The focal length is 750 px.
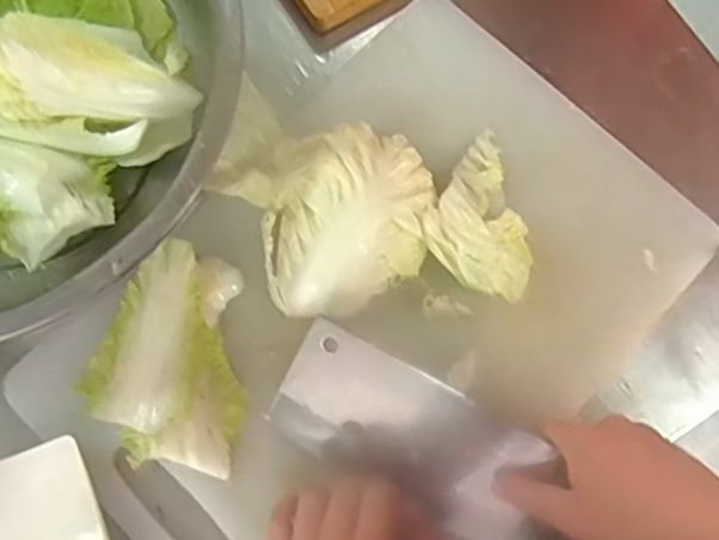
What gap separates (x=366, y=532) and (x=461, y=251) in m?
0.20

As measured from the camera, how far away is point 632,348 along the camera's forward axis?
56.4 cm

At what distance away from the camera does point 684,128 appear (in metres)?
0.61

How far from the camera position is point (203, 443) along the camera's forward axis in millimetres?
523

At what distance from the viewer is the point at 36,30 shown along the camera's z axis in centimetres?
53.8

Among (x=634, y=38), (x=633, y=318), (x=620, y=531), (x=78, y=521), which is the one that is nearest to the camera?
(x=620, y=531)

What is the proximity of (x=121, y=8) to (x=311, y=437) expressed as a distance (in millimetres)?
378

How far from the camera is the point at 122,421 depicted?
52.4cm

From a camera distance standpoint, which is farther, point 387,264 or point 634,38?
point 634,38

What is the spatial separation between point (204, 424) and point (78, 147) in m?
0.22

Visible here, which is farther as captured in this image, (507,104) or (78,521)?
(507,104)

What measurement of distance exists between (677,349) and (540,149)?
0.19 m

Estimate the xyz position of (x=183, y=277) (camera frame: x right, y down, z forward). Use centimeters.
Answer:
(-12.5, 0.6, 53.0)

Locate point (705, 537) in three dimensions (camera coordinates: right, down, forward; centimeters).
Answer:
(18.4, 14.2, 39.7)

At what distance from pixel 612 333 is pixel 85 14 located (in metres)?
0.49

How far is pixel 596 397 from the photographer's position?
0.55 metres

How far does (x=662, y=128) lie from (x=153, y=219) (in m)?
0.41

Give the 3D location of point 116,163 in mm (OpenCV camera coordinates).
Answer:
(-186, -82, 571)

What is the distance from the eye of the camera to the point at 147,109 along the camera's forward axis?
0.54 m

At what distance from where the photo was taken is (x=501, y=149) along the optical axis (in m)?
0.59

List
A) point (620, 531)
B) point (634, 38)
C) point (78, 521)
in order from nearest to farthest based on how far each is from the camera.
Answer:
point (620, 531), point (78, 521), point (634, 38)

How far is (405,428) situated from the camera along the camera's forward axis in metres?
0.51
